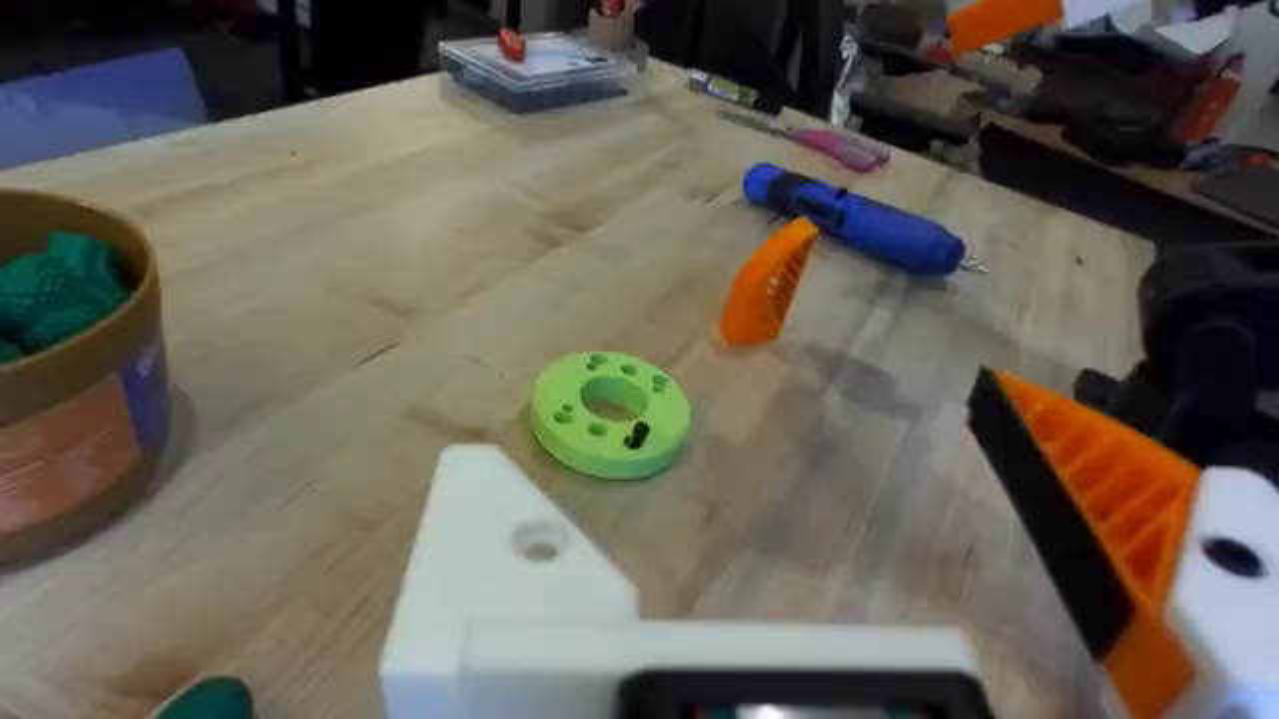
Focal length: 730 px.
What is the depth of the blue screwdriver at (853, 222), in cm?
67.7
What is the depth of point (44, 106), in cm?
126.0
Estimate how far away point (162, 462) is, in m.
0.33
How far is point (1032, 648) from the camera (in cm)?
34.5
